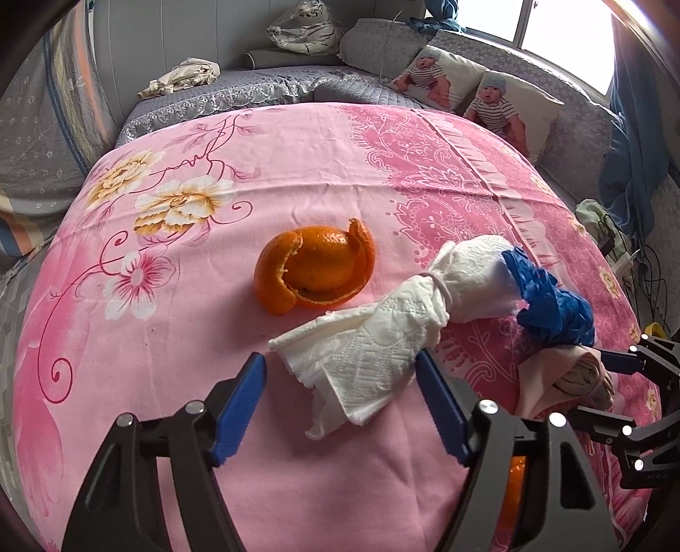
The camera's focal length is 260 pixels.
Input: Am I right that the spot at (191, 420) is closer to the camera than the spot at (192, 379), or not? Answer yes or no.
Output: Yes.
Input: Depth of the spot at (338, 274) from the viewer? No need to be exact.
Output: About 139 millimeters.
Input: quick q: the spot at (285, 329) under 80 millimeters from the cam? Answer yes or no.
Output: No.
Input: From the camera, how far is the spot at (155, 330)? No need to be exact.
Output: About 127 millimeters.
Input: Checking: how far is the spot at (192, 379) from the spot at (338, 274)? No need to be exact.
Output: About 98 millimeters.
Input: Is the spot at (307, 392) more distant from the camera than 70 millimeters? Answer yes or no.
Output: Yes.
